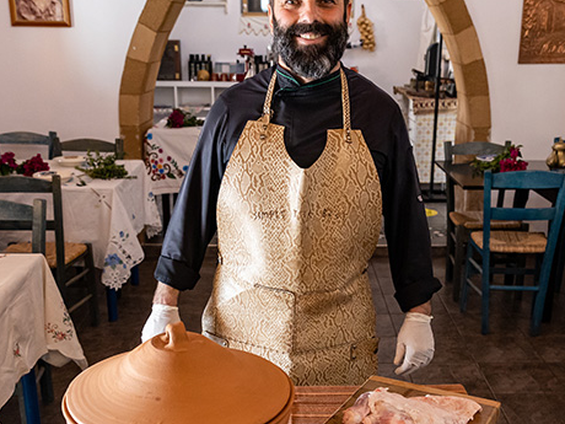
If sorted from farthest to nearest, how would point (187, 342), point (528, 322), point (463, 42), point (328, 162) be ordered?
1. point (463, 42)
2. point (528, 322)
3. point (328, 162)
4. point (187, 342)

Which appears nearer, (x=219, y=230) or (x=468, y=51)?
(x=219, y=230)

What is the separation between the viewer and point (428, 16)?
7309 mm

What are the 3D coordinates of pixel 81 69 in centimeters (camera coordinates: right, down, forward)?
(-150, -106, 520)

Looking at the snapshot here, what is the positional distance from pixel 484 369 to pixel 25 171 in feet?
9.04

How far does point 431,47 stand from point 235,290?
5.91 meters

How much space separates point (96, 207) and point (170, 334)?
9.76 feet

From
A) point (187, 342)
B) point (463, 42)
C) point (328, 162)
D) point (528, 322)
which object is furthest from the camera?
point (463, 42)

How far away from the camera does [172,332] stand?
0.97 m

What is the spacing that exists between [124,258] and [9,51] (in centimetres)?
227

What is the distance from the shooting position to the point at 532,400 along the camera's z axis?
120 inches

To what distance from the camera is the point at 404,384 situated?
130cm

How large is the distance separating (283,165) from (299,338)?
15.7 inches

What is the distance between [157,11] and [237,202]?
12.5 feet

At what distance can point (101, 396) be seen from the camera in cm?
94

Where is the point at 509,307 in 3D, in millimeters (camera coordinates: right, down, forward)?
(1415, 598, 4202)

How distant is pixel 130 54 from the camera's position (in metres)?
5.12

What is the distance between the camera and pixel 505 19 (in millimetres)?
4926

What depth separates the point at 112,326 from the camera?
3.91m

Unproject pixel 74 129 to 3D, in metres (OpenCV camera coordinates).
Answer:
(-1.60, -0.63, 5.32)

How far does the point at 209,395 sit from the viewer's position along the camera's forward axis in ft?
3.00

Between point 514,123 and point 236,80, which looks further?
point 236,80

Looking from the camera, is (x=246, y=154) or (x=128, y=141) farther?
(x=128, y=141)
